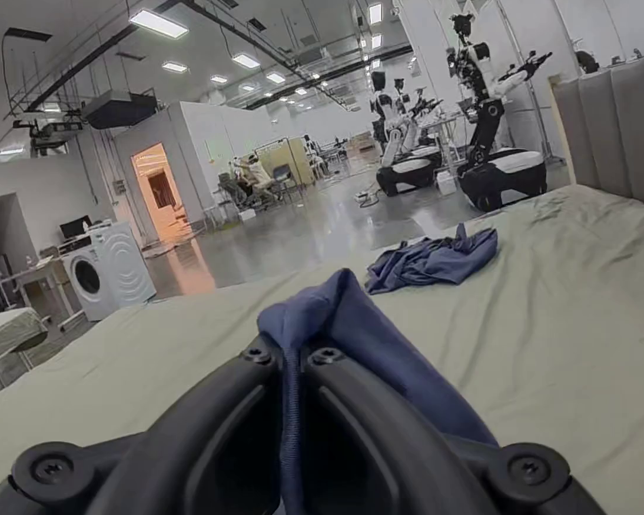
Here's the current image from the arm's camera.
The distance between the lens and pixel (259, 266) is 3.4 meters.
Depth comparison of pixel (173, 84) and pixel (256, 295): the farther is pixel (173, 84).
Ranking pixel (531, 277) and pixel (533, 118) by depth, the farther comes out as pixel (533, 118).
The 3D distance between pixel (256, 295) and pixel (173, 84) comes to 8.3 meters.
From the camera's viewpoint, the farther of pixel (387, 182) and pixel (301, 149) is pixel (301, 149).
